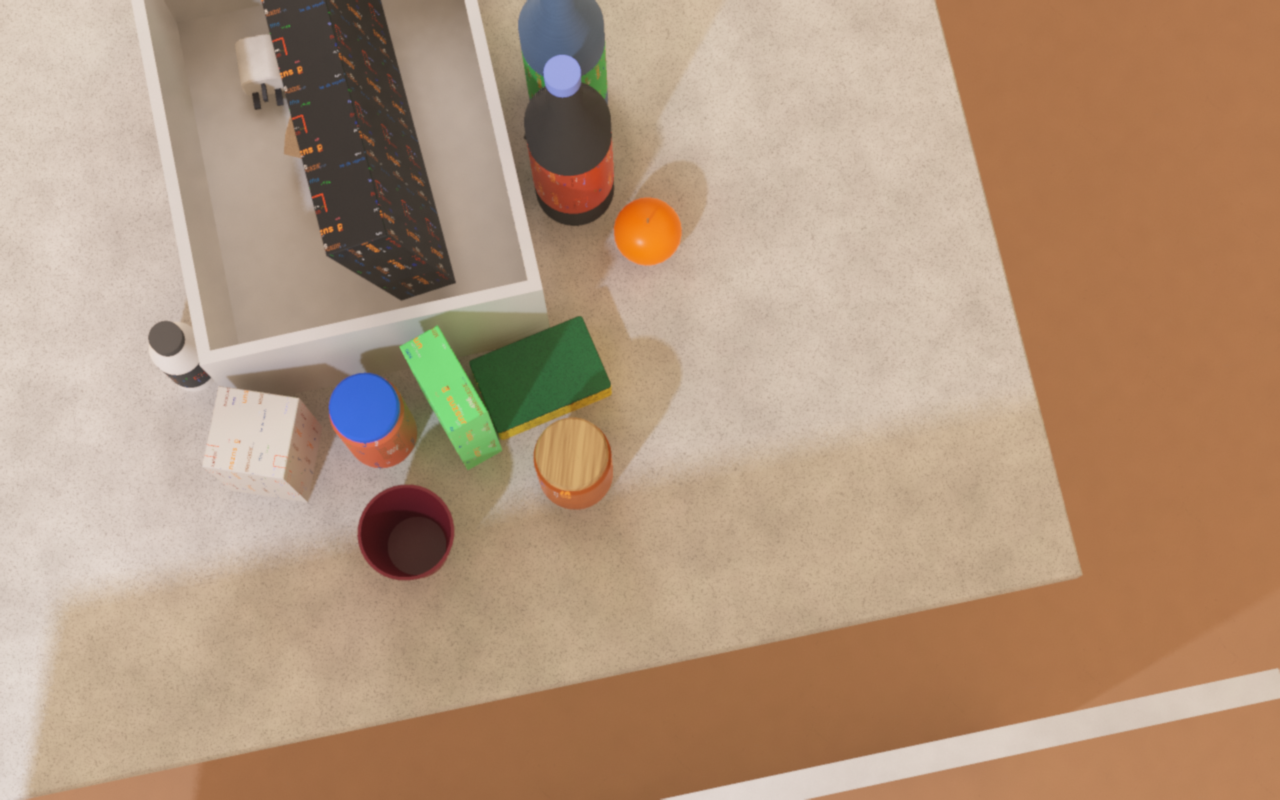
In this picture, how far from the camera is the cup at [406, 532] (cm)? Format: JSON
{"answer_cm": 184}

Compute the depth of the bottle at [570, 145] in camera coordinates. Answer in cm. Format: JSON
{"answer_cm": 170}

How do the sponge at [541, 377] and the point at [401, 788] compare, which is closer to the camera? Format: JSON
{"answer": "sponge at [541, 377]"}

